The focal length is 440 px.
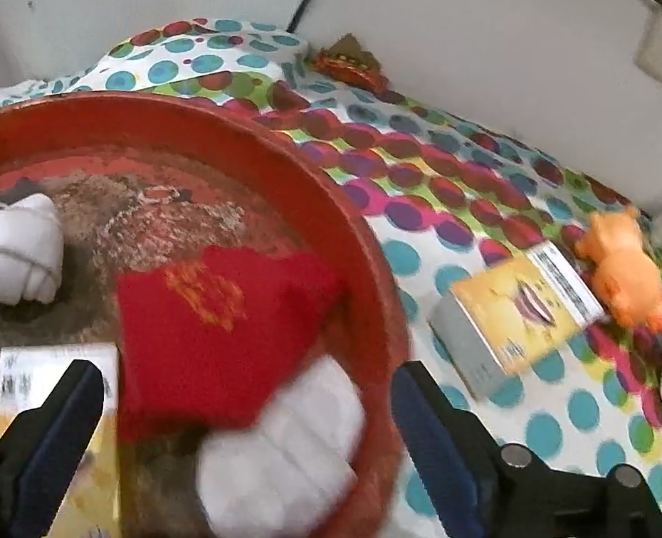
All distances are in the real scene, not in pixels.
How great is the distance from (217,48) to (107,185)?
157mm

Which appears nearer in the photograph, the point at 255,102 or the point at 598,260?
the point at 598,260

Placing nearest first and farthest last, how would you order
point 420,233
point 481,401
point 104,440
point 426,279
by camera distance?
point 104,440 → point 481,401 → point 426,279 → point 420,233

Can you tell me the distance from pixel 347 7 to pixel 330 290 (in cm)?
26.6

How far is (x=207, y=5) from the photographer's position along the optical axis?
1.209ft

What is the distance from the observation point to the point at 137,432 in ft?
0.42

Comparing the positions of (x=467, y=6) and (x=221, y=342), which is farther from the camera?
(x=467, y=6)

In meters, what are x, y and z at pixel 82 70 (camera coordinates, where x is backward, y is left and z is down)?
(-0.498, 0.337, -0.282)

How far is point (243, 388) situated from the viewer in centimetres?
13.0

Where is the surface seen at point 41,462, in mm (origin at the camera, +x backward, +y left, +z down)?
(-64, 53, 38)

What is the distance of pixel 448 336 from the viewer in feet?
0.65

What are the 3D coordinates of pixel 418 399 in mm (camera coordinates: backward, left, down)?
(-100, -22, 31)

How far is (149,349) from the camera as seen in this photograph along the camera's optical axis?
12.4 centimetres

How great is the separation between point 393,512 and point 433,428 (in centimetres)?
8.8

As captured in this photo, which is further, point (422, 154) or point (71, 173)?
point (422, 154)

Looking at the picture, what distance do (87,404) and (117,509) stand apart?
0.05 m

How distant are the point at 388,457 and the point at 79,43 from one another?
1.991 ft

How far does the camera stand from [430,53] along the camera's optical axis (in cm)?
32.5

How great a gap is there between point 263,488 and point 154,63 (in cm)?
30.5

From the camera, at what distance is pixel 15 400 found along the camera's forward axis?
0.12 metres

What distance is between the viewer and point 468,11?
11.28 inches

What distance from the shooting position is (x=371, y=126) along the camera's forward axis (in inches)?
12.27

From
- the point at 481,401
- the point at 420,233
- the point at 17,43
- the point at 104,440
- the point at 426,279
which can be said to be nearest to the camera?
the point at 104,440
